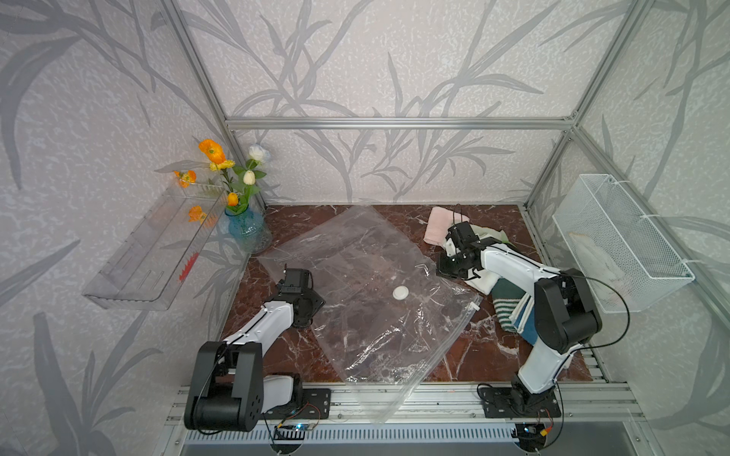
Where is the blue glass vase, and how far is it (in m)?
(247, 228), 0.986 m
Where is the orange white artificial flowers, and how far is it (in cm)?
(241, 179), 91.1 cm
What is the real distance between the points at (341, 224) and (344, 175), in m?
0.20
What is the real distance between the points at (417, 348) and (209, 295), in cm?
68.7
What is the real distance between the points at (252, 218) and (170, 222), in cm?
26.6
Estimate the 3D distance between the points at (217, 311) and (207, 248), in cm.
22.0
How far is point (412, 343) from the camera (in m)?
0.84
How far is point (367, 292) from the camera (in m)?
0.97
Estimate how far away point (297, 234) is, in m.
1.13
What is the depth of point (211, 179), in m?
0.92
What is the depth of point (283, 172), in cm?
114.4
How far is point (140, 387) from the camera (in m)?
0.66
